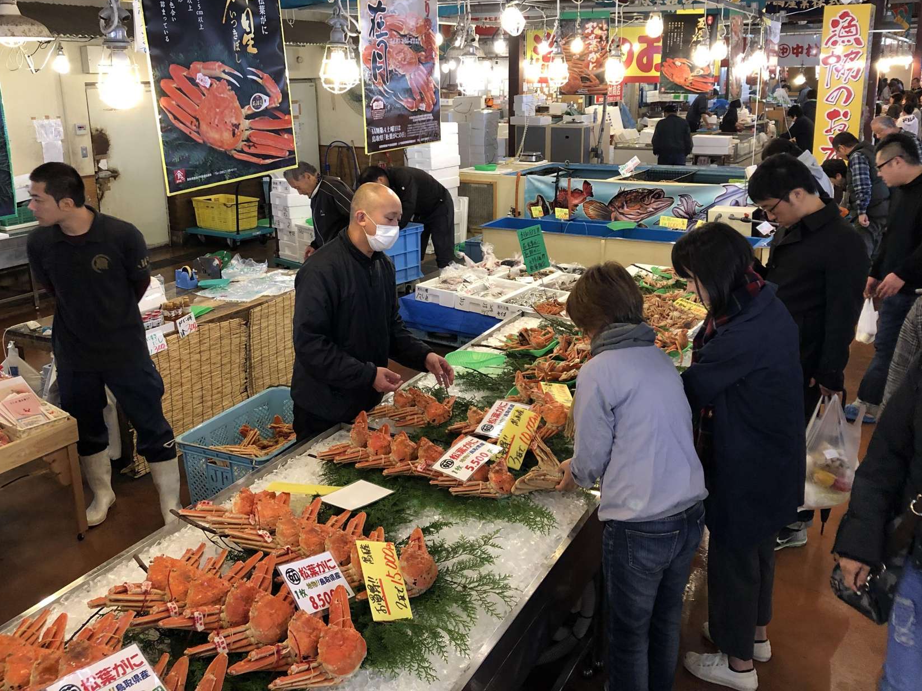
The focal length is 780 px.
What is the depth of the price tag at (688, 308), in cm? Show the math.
Opposite edges: (674, 300), (706, 314)
Real span ≈ 22.2 cm
Apparent span = √((706 − 674)² + (314 − 300)²) = 35 px
Distance from the camera = focal length × real span / apparent span = 780 × 22.2 / 35 = 494.7 cm
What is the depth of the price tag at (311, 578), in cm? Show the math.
Opposite edges: (300, 559), (328, 608)
Real span ≈ 15.3 cm
Apparent span = √((328 − 300)² + (608 − 559)²) = 56 px
Distance from the camera = focal length × real span / apparent span = 780 × 15.3 / 56 = 213.1 cm
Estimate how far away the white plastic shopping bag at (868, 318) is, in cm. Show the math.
Opposite edges: (872, 298), (863, 344)
Real span ≈ 38.4 cm
Apparent span = √((872 − 863)² + (344 − 298)²) = 47 px
Distance from the camera = focal length × real span / apparent span = 780 × 38.4 / 47 = 637.3 cm
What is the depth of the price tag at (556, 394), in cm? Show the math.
Opposite edges: (540, 382), (572, 404)
Real span ≈ 17.5 cm
Apparent span = √((572 − 540)² + (404 − 382)²) = 39 px
Distance from the camera = focal length × real span / apparent span = 780 × 17.5 / 39 = 350.0 cm
